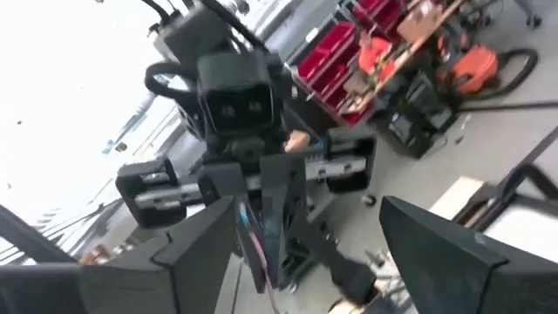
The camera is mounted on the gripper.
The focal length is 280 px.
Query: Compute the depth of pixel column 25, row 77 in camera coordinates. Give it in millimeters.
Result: 2416
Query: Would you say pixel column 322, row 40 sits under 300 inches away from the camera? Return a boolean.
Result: True
